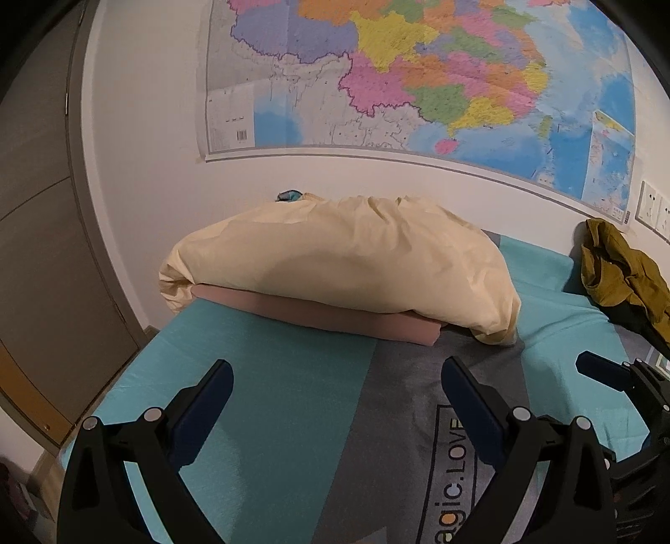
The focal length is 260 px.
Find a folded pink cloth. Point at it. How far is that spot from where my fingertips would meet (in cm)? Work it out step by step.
Where the fingertips would meet: pixel (335, 349), depth: about 13.1 cm
Folded pink cloth: pixel (326, 316), depth: about 26.0 cm
Ahead = object depth - fingertip depth = 26.0 - 13.1 = 12.9 cm
Right of the fingertips: about -0.9 cm
Down from the fingertips: about 0.0 cm
Total distance = sqrt(ahead^2 + right^2 + down^2) = sqrt(12.9^2 + (-0.9)^2 + 0.0^2) = 12.9 cm
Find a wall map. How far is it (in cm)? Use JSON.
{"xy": [418, 75], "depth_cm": 32.9}
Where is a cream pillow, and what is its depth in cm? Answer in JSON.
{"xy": [339, 259], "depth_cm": 25.2}
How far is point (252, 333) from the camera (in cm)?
26.4
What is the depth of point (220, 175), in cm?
55.0
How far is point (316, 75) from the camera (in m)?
0.385
